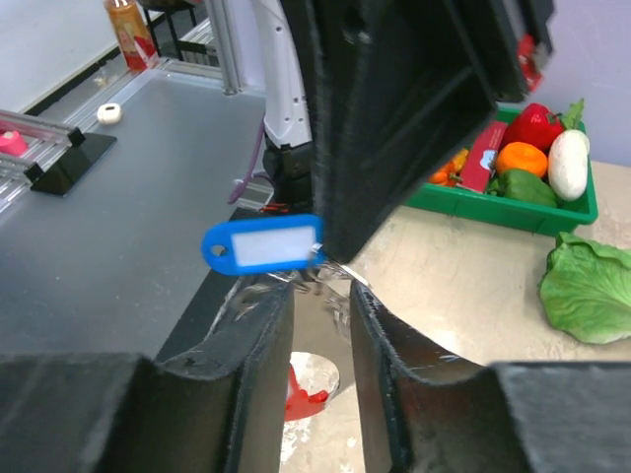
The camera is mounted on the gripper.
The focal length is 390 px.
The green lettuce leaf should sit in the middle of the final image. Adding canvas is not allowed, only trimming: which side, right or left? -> Left
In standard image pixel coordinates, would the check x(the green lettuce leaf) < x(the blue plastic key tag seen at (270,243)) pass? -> No
